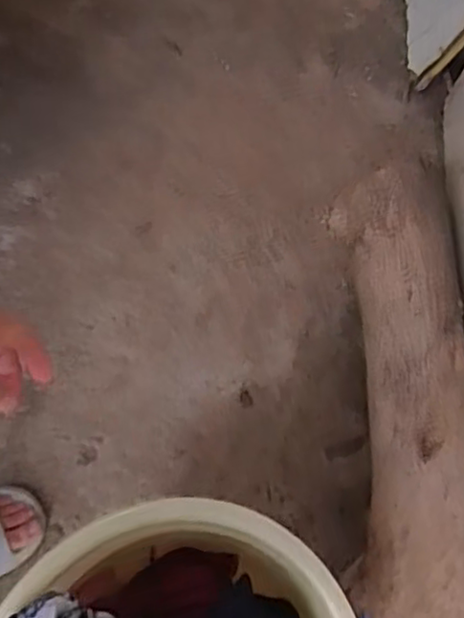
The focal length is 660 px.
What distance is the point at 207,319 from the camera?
102.5 centimetres

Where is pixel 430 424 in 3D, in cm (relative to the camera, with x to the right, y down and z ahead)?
(25.2, 14.3, 83.6)

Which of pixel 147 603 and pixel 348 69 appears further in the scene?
pixel 348 69

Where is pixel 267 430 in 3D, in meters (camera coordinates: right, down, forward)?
(0.053, 0.170, 0.975)

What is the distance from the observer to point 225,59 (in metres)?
1.176

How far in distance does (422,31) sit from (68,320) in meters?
0.765

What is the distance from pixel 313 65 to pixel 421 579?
0.849m

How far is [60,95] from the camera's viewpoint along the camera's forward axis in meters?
1.164

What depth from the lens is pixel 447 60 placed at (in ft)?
3.362

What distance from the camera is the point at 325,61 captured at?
1.162 metres

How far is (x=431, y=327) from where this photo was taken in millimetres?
858

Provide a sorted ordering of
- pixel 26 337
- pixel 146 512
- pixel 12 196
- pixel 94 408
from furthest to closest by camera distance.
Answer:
1. pixel 12 196
2. pixel 94 408
3. pixel 146 512
4. pixel 26 337

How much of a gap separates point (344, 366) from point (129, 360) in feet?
1.052

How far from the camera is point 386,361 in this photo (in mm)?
861

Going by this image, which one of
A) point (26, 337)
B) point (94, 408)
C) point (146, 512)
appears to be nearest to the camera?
point (26, 337)

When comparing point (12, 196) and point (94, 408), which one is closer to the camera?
point (94, 408)

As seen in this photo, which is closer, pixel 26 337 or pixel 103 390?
pixel 26 337

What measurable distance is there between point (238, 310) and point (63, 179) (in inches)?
14.78

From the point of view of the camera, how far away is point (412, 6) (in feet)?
3.679

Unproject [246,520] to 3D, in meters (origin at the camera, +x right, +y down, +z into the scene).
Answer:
(0.014, 0.178, 0.592)

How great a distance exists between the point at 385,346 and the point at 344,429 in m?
0.152

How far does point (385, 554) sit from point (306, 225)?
0.492 meters

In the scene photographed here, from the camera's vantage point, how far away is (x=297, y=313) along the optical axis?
3.332 ft
